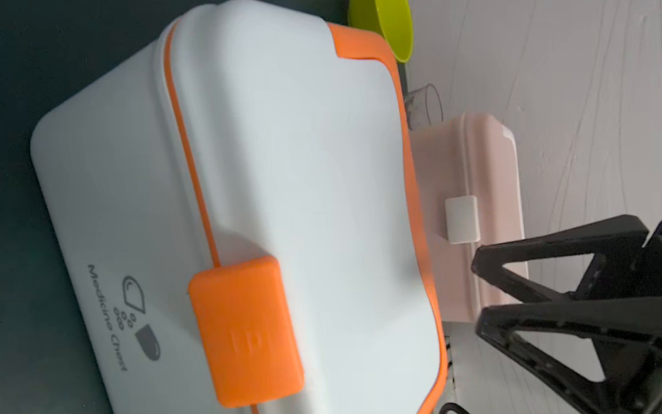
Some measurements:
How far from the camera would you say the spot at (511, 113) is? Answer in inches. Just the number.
26.9
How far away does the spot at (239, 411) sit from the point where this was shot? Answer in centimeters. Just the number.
16.5
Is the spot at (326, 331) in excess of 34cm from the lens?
no
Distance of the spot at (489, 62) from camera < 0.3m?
no
